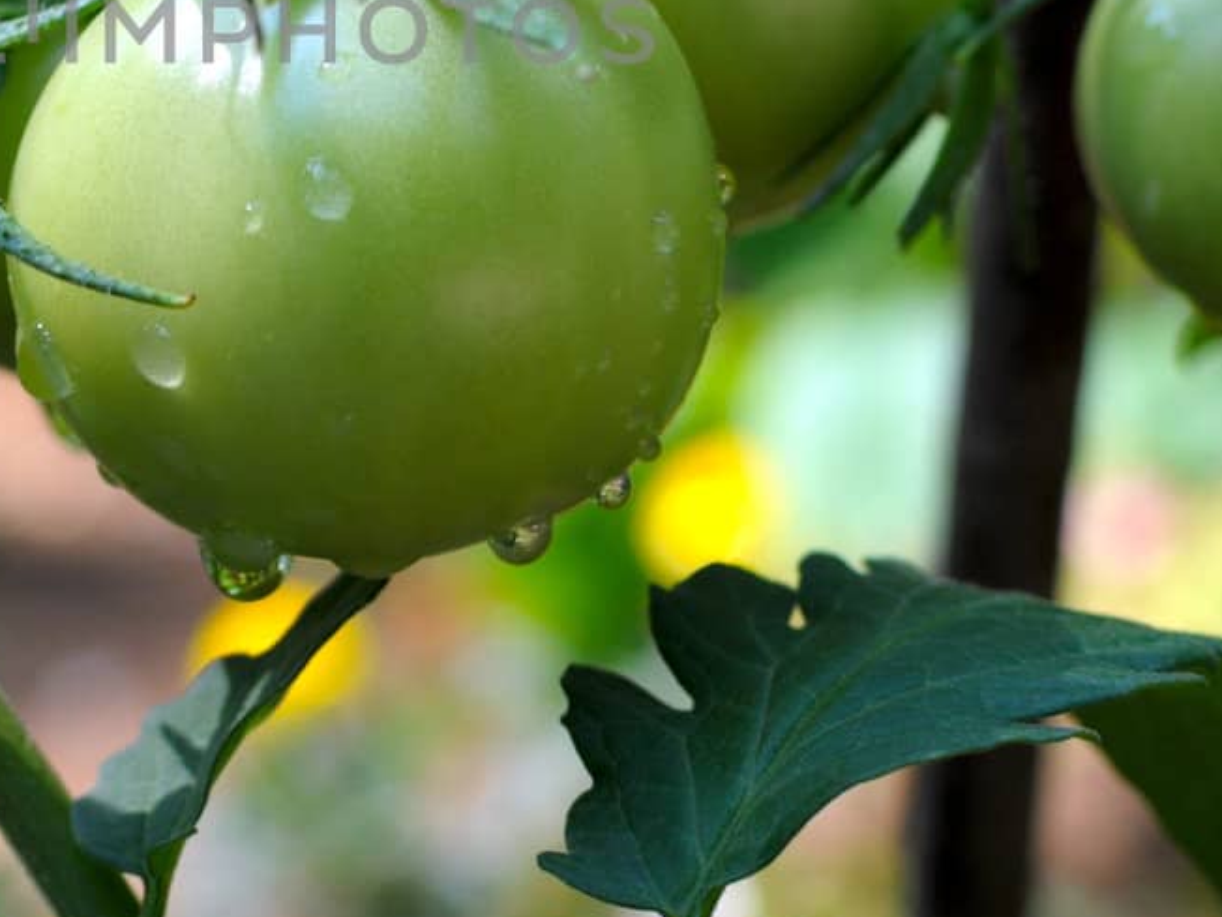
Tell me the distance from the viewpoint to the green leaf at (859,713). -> 258 mm.
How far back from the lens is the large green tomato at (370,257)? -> 225 mm.
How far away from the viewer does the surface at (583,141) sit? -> 228 mm.
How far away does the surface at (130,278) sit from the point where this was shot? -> 228 mm.
